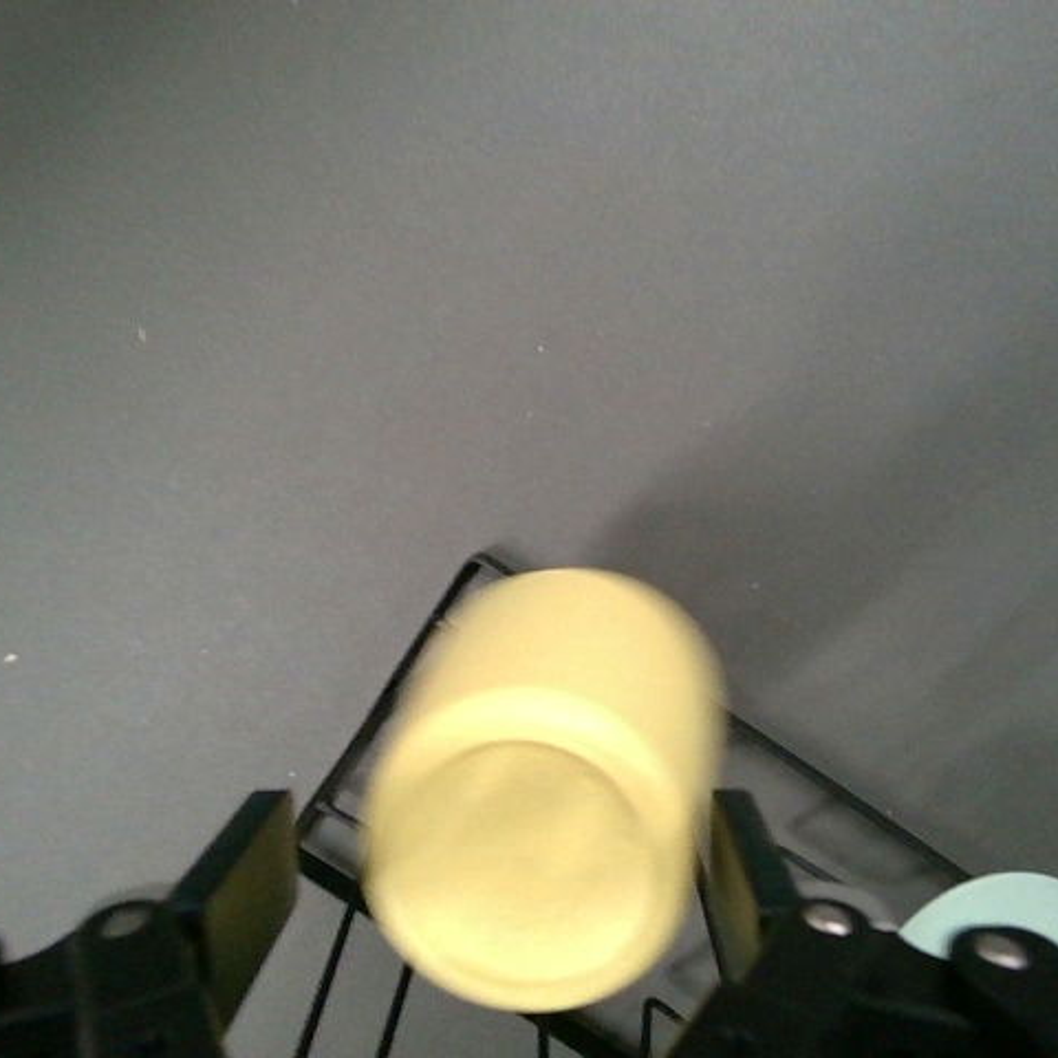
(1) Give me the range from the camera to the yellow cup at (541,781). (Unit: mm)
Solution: 144 millimeters
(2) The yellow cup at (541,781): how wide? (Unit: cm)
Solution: 5.8 centimeters
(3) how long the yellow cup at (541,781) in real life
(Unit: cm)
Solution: 8.7 centimeters
